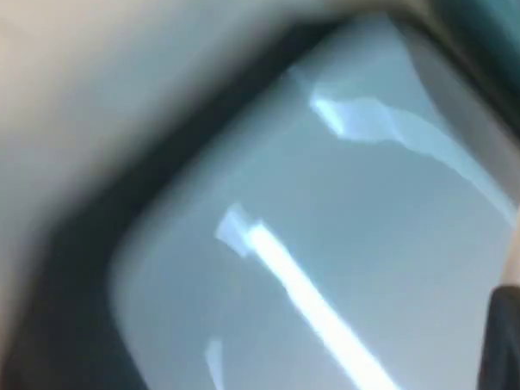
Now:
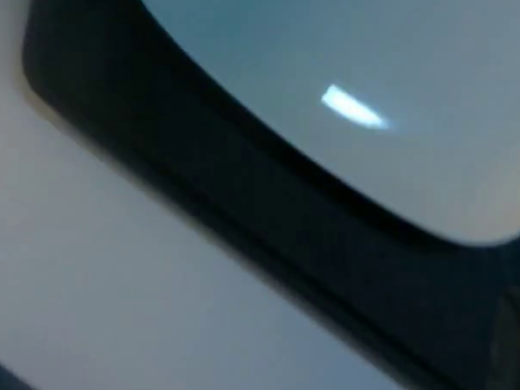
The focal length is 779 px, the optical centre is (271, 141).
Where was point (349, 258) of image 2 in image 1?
out of view
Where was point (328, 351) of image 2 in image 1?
out of view
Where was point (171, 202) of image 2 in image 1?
out of view
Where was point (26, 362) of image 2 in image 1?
out of view
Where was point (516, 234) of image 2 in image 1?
out of view
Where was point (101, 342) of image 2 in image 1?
out of view
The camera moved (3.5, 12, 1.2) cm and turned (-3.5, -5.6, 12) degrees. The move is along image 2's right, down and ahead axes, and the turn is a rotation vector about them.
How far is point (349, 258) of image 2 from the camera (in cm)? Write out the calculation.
Match in image 1: out of view, so can't triangulate
Depth by eye ≈ 37.1 cm
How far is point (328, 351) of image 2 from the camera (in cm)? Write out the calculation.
Match in image 1: out of view, so can't triangulate
Depth by eye ≈ 36.4 cm
